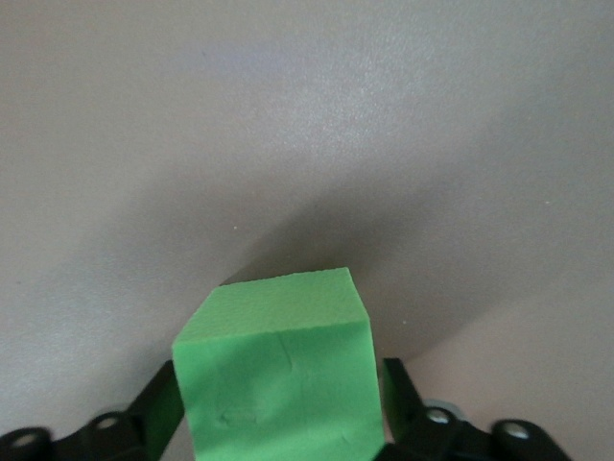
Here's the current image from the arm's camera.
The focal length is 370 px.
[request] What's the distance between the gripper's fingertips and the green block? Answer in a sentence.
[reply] The gap from the gripper tips to the green block is around 5.8 cm.
